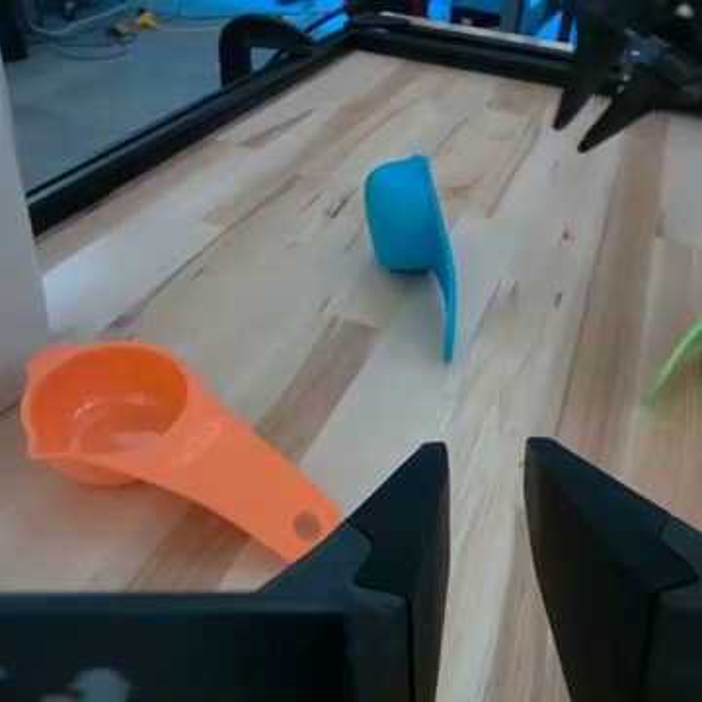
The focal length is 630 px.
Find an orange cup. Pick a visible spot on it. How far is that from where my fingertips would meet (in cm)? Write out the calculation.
Where the fingertips would meet: at (485, 468), depth ≈ 11.0 cm
Orange cup: at (123, 418), depth ≈ 26.5 cm
Forward = object depth - fingertip depth = 26.5 - 11.0 = 15.5 cm
Right of the fingertips ≈ -13.8 cm
Down from the fingertips ≈ 0.6 cm
Total distance = √(forward² + right² + down²) = √(15.5² + (-13.8)² + 0.6²) = 20.8 cm
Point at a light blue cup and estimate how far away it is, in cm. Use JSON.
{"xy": [410, 240], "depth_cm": 35.2}
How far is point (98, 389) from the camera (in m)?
0.263
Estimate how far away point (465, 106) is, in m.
0.616
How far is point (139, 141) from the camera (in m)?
0.461
